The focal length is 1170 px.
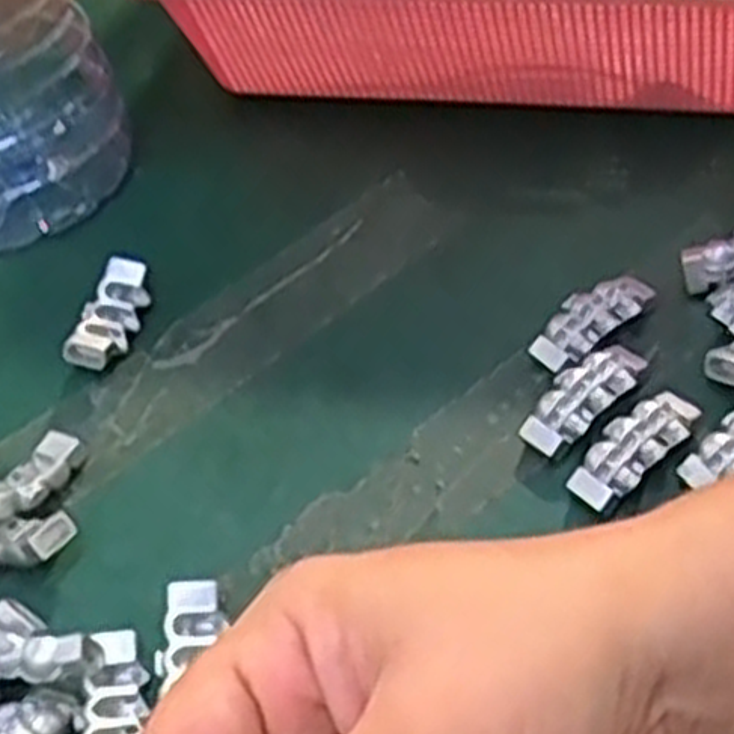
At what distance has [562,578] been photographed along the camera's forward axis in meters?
0.228

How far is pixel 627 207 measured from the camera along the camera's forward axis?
0.445 m

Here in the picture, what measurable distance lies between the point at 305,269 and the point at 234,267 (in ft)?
0.093

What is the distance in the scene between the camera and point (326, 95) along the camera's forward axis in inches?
19.91

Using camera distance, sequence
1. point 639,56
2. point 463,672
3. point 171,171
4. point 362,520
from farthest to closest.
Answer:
point 171,171
point 639,56
point 362,520
point 463,672

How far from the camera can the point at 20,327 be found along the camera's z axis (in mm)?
464

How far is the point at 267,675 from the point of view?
23.0cm

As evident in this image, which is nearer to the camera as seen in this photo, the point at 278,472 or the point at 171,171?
the point at 278,472

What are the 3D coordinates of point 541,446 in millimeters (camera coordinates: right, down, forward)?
(55, 25, 371)

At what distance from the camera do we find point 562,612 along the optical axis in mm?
223

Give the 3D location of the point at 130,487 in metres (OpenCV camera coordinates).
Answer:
(-0.079, 0.040, 0.404)

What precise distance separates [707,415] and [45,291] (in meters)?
0.261

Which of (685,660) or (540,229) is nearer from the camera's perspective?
(685,660)

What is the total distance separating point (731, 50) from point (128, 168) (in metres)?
0.257

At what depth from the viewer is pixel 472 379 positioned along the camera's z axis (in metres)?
0.404

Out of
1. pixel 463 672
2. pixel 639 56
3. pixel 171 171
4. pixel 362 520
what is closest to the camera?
pixel 463 672

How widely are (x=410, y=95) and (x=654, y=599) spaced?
311 millimetres

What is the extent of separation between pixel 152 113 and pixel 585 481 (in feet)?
0.941

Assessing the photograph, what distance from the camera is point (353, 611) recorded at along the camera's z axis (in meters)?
0.230

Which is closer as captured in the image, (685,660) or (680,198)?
(685,660)

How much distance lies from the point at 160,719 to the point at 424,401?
0.624ft

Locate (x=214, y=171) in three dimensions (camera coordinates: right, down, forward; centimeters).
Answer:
(-6.4, -8.3, 49.7)

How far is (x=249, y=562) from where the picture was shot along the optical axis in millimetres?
375
